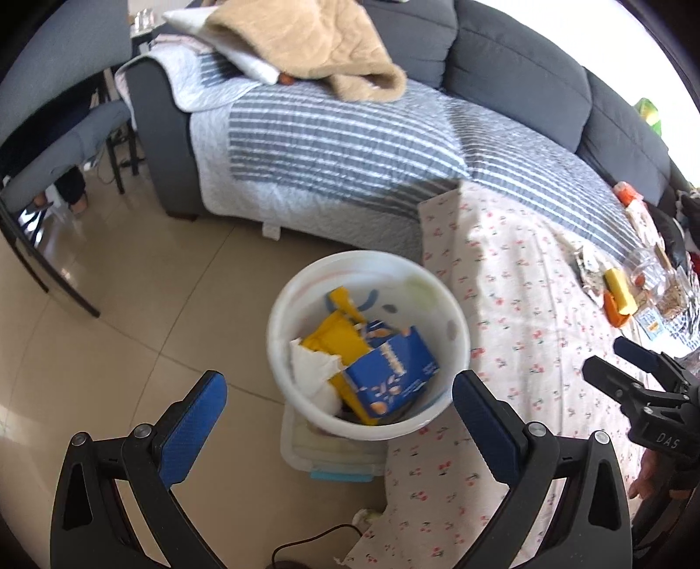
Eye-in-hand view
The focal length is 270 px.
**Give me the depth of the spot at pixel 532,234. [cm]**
Approximately 33.9 cm.

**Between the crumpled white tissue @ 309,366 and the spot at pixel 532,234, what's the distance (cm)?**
Approximately 38.0 cm.

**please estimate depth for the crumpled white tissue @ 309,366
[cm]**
Approximately 25.1 cm.

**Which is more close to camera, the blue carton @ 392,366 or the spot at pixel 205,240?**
The blue carton @ 392,366.

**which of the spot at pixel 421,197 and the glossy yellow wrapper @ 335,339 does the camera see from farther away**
The spot at pixel 421,197.

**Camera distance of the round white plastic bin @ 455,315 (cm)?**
Approximately 25.2 cm.

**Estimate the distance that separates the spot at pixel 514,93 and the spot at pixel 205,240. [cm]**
Approximately 106.1 cm.

